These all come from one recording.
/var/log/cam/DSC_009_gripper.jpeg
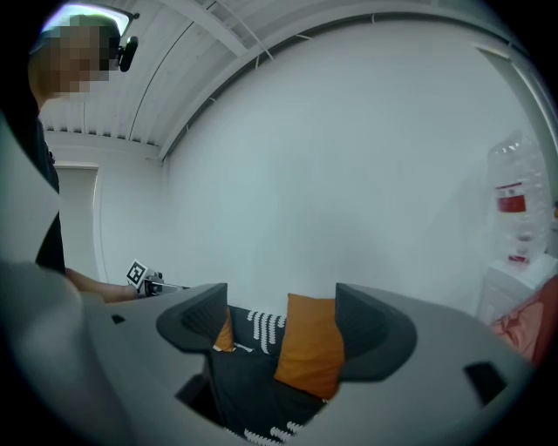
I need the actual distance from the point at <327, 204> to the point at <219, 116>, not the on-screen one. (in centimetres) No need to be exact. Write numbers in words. One hundred twenty-six centimetres
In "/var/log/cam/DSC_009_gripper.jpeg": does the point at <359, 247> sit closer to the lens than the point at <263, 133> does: Yes
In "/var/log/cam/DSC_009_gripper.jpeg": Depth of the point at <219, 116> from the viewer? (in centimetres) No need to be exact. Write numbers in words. Ninety-eight centimetres
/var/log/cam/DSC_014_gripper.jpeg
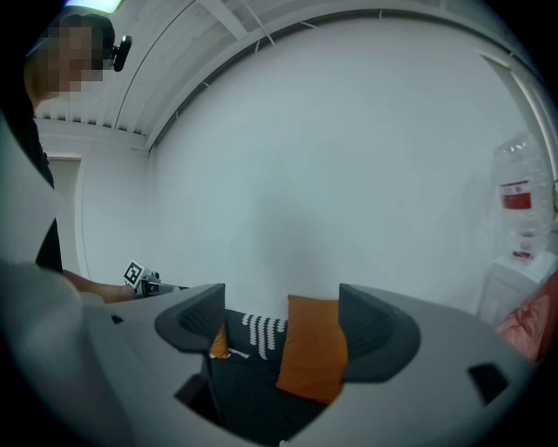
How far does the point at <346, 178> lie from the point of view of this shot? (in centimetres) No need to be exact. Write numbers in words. Fifty centimetres
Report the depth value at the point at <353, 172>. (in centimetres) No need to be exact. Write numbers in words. Forty-nine centimetres
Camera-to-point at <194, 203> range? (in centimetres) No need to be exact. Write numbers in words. Ninety-one centimetres
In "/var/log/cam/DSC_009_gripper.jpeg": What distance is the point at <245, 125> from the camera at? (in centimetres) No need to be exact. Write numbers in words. Eighty-three centimetres
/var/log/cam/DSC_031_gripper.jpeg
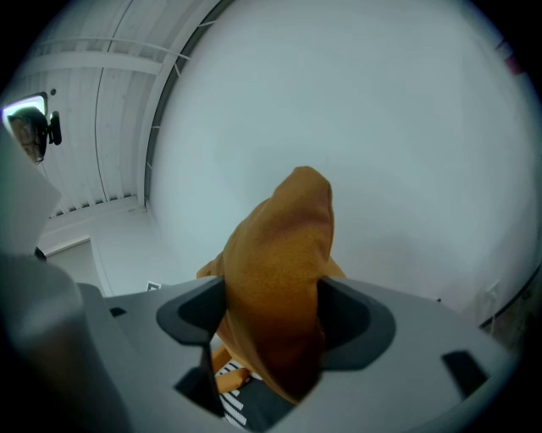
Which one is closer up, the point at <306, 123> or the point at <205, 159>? The point at <306, 123>
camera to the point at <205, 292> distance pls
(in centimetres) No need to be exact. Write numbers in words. Six centimetres
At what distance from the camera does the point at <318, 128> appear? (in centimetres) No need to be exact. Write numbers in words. Thirty-one centimetres
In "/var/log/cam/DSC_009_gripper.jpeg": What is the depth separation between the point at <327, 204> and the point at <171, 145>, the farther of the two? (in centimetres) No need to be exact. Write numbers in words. Seventy-six centimetres
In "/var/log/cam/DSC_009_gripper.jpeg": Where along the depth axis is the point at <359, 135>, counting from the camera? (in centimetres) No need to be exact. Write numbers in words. Fifty centimetres
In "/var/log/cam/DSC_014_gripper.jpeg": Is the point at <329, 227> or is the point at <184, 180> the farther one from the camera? The point at <184, 180>
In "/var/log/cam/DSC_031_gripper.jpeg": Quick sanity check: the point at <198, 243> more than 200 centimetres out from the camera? No
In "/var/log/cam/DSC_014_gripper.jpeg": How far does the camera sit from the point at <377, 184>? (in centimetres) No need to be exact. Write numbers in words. Forty-five centimetres
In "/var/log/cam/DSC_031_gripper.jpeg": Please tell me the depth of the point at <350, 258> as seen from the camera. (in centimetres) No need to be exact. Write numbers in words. Thirty-five centimetres
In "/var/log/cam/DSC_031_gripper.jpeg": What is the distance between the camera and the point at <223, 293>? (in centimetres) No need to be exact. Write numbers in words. Eight centimetres
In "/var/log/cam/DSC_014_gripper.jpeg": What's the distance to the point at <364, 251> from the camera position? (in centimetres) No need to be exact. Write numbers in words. Forty-nine centimetres
